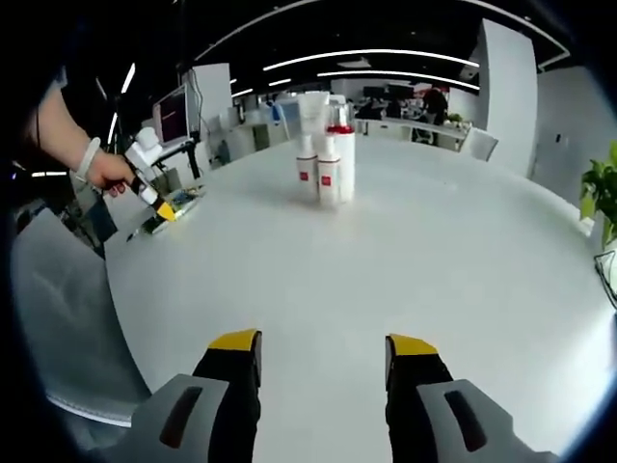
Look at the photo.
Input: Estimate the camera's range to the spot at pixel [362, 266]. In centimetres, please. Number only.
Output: 21.6
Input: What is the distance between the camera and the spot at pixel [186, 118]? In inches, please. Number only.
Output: 21.2
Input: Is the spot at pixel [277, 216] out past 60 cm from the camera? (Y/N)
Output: N.
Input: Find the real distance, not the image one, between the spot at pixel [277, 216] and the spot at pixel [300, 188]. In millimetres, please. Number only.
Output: 108
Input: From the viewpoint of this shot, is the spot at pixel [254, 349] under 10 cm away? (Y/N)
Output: Y.
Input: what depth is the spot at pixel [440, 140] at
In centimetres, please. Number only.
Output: 328.9
